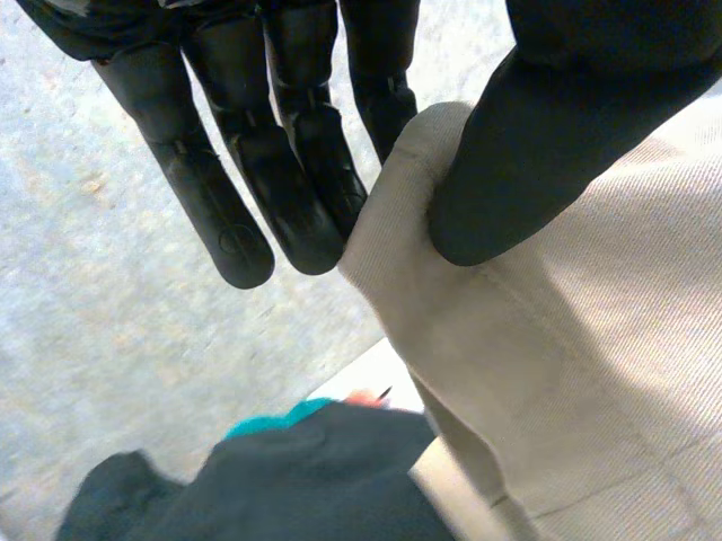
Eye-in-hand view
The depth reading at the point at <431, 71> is 74.7 cm.
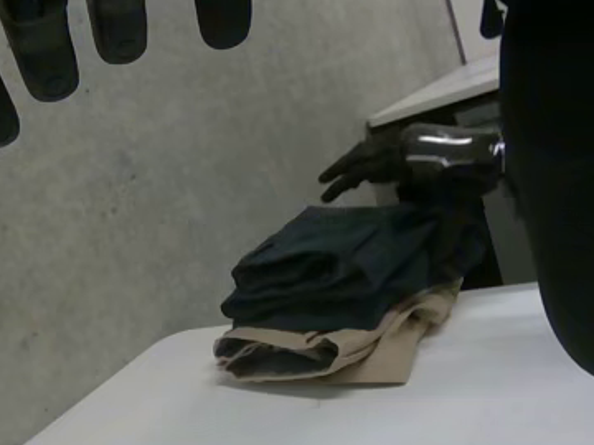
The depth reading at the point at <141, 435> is 65.5 cm.
